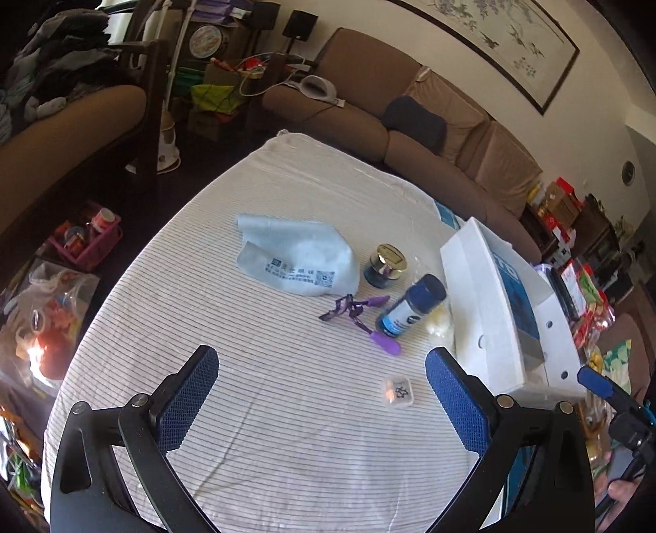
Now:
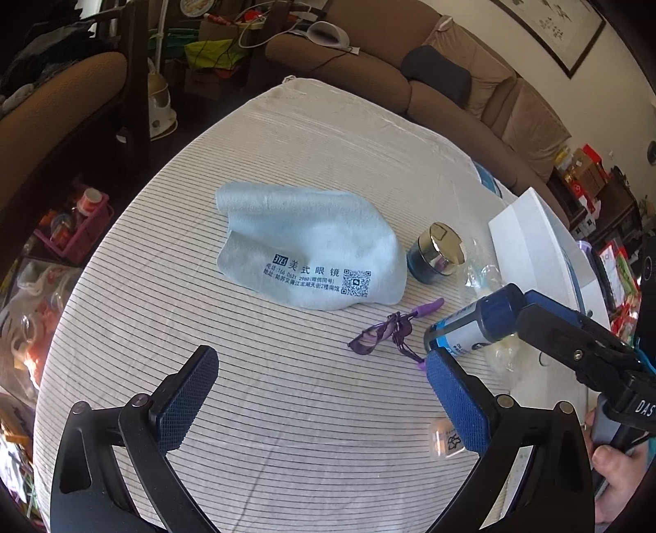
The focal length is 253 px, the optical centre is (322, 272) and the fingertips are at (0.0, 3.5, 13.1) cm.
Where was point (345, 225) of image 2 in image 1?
[318, 243]
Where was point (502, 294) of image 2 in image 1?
[422, 281]
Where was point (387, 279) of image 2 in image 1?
[345, 277]
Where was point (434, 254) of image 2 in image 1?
[381, 265]
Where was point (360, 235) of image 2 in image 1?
[328, 249]
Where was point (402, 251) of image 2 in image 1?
[357, 260]
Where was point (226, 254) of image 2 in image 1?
[242, 256]
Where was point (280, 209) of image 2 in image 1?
[277, 230]
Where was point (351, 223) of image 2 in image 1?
[322, 241]
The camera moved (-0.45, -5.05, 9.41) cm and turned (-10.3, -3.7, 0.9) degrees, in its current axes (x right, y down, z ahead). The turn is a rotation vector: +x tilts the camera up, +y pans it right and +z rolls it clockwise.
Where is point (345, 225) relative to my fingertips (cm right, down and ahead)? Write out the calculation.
Same point in image 1: (318, 243)
Lens distortion: small
With the camera's turn undone = (318, 243) rotated by (10.3, 3.7, -0.9) degrees = (334, 195)
Parallax in y = 195 - 225 = -30 px
Pixels from centre = 195 - 272 = -77 px
Depth = (focal length * move down - pixels from centre * move ahead) / parallax = (253 * (-5.05) - (-77) * 9.41) / (-30) = (-1277.65 - (-724.57)) / (-30) = -553.08 / (-30) = 18.4 cm
Right of the camera = (x - centre x) * depth / focal length = (345 - 322) * 18.4 / 253 = 1.7 cm
Down from the camera = (y - centre y) * depth / focal length = (225 - 272) * 18.4 / 253 = -3.4 cm
Offset = (right, down, depth) - fingertips = (1.7, -3.4, 18.4) - (0.0, 3.5, 13.1) = (1.7, -6.9, 5.3) cm
Between the fingers? no
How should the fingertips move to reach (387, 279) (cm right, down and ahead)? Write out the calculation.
Same point in image 1: (345, 277)
Lens distortion: small
With the camera's turn undone = (345, 277) rotated by (10.3, 3.7, -0.9) degrees = (362, 231)
Parallax in y = 231 - 279 = -48 px
Pixels from centre = 231 - 272 = -41 px
Depth = (focal length * move down - pixels from centre * move ahead) / parallax = (253 * (-5.05) - (-41) * 9.41) / (-48) = (-1277.65 - (-385.81)) / (-48) = -891.84 / (-48) = 18.6 cm
Right of the camera = (x - centre x) * depth / focal length = (387 - 322) * 18.6 / 253 = 4.8 cm
Down from the camera = (y - centre y) * depth / focal length = (279 - 272) * 18.6 / 253 = 0.5 cm
Offset = (right, down, depth) - fingertips = (4.8, 0.5, 18.6) - (0.0, 3.5, 13.1) = (4.8, -3.0, 5.5) cm
Between the fingers? no
